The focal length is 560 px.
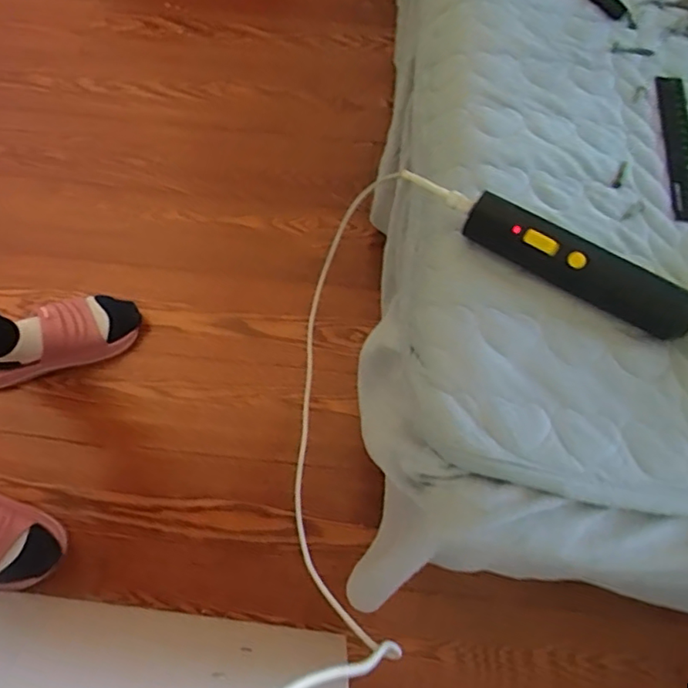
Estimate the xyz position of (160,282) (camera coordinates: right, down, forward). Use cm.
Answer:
(-29.9, -10.0, 92.4)

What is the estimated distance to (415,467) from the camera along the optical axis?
1.252 feet

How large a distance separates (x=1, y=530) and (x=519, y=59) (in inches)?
31.69

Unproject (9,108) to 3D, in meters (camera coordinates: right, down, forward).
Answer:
(-0.613, -0.433, 1.041)

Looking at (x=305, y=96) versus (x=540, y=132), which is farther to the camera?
(x=305, y=96)

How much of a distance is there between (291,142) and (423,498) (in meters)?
0.836

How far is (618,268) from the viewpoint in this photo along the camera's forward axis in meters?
0.375

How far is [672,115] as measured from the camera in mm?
479

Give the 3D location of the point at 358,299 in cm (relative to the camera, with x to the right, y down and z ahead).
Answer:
(2.3, -7.2, 90.9)

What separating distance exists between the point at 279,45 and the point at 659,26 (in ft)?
2.446

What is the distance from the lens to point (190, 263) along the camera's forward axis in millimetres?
933

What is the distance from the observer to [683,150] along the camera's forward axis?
18.23 inches

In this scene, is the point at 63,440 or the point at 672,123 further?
the point at 63,440

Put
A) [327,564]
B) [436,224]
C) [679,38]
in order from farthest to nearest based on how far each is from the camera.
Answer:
[327,564], [679,38], [436,224]

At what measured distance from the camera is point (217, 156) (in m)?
1.024

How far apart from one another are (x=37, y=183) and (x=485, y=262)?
89.4 centimetres

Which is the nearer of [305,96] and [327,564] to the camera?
[327,564]

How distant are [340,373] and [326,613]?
1.067ft

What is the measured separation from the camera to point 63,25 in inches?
44.20

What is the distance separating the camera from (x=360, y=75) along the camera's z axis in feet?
3.476

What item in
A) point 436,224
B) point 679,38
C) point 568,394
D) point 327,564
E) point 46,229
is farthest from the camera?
point 46,229

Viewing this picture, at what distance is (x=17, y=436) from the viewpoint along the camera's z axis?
83.7 cm

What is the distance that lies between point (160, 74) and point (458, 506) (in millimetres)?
1022
